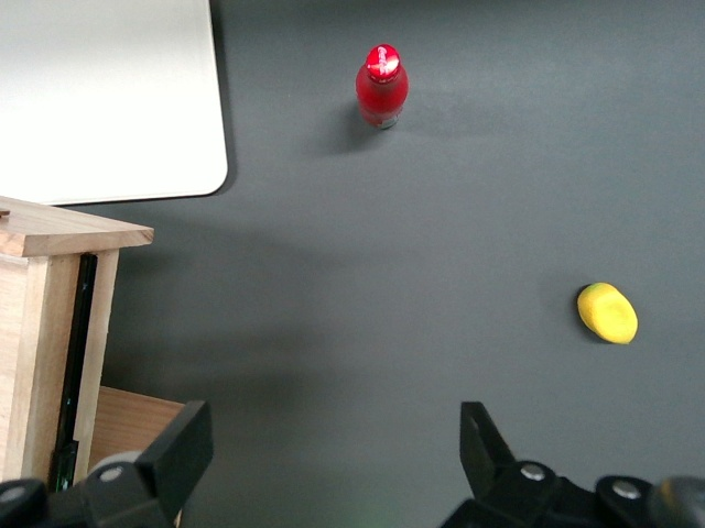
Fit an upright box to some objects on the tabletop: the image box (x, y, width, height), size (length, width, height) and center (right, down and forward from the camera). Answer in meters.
1. red bottle: [356, 44, 53, 85]; [0.046, 0.046, 0.180]; [0.029, -0.169, 0.435] m
2. yellow lemon: [577, 283, 61, 61]; [0.079, 0.055, 0.043]; [0.317, 0.061, 0.532] m

